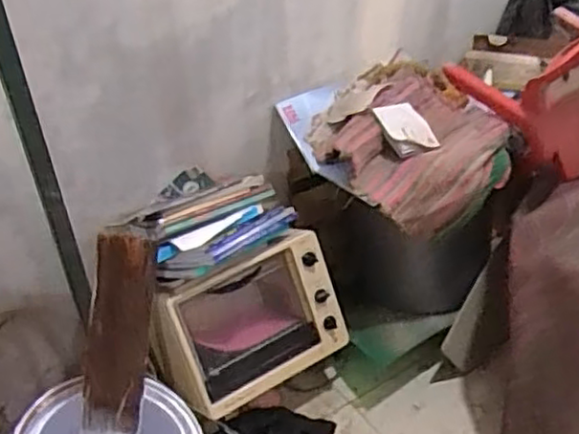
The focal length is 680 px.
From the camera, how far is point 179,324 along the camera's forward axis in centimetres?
145.6

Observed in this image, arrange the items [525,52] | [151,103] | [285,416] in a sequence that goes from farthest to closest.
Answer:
1. [525,52]
2. [285,416]
3. [151,103]

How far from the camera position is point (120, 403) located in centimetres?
38.7

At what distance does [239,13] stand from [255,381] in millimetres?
836

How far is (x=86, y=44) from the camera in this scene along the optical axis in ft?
4.392

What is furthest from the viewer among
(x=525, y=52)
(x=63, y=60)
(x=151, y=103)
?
(x=525, y=52)

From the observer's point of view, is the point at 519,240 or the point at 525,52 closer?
the point at 519,240

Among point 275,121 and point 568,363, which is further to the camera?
point 275,121

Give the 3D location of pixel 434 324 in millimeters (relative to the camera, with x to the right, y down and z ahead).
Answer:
(373, 279, 1763)

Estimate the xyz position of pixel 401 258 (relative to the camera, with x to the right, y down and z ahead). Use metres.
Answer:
(0.295, 0.110, 1.804)

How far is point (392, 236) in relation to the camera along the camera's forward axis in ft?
5.872

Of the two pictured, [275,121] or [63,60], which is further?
[275,121]

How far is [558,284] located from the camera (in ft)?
4.768

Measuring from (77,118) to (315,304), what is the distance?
2.278 feet

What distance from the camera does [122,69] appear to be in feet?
4.574

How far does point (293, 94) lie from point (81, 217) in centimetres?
60.1

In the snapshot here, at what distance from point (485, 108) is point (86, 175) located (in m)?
0.967

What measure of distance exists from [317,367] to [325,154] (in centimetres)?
56.9

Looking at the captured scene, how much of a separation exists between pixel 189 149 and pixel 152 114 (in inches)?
5.11

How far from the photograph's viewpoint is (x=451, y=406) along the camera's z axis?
170.7 centimetres

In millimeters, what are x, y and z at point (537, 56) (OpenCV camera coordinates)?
(680, -440, 1900)

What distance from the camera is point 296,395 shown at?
175.5cm

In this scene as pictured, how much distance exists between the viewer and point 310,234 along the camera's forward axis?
5.293ft
